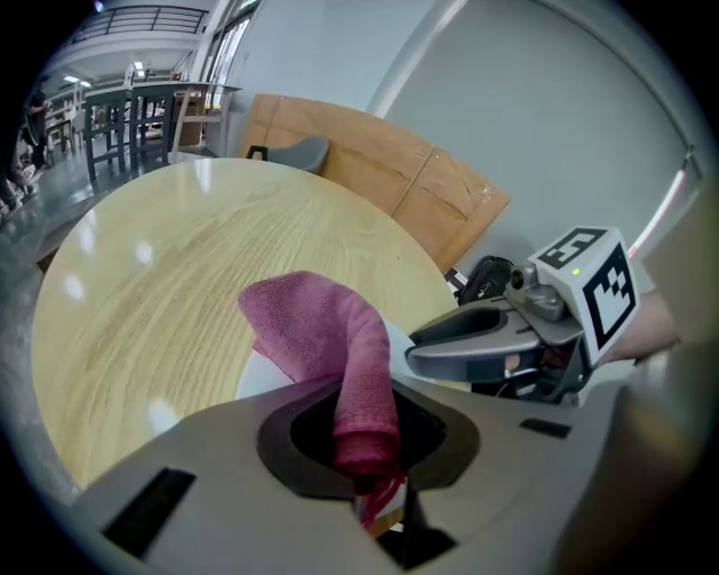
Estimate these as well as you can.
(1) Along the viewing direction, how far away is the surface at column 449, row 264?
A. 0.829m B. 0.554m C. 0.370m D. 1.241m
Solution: A
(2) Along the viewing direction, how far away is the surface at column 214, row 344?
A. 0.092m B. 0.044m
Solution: A
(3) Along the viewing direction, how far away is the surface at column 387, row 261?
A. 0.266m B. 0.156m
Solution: A
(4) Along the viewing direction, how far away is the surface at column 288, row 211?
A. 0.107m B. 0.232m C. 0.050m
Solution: B
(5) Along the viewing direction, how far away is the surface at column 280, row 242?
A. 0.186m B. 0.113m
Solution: A
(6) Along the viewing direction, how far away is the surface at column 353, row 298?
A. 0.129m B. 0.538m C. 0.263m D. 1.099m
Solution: A
